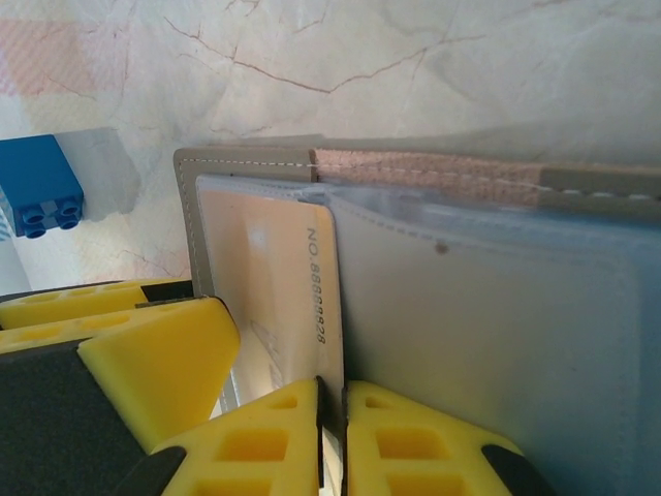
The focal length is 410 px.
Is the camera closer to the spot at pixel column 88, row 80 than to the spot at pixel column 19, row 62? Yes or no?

yes

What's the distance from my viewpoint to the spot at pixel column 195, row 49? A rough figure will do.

approximately 0.10 m

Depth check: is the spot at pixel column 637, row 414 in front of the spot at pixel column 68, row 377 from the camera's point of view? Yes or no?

yes

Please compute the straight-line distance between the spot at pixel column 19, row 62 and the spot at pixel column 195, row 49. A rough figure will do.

approximately 0.18 m

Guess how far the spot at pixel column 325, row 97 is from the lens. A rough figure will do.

approximately 0.08 m

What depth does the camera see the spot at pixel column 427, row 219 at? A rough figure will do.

approximately 0.06 m

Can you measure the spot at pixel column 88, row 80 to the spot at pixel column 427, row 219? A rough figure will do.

approximately 0.16 m

